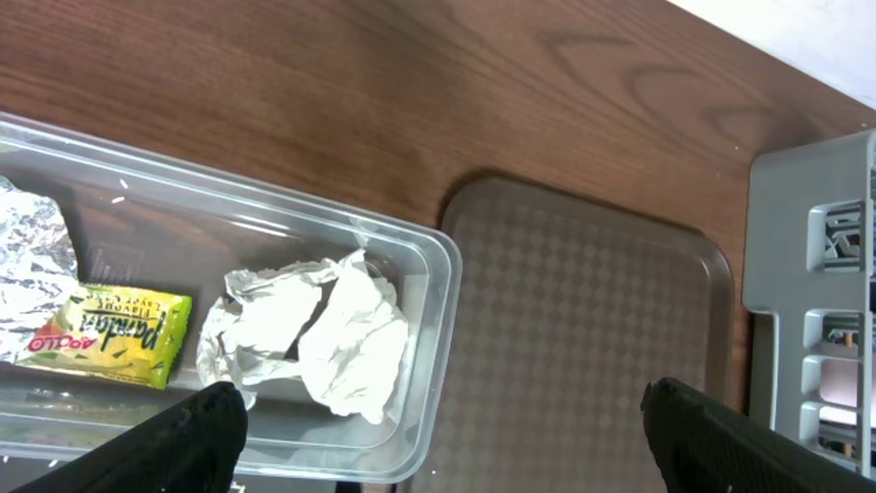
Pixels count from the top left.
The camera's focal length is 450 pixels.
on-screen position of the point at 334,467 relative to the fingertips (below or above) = below
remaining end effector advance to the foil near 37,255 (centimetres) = 15.0
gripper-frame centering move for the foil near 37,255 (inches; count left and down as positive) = [9.0, 1.6]
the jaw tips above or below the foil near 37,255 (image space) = below
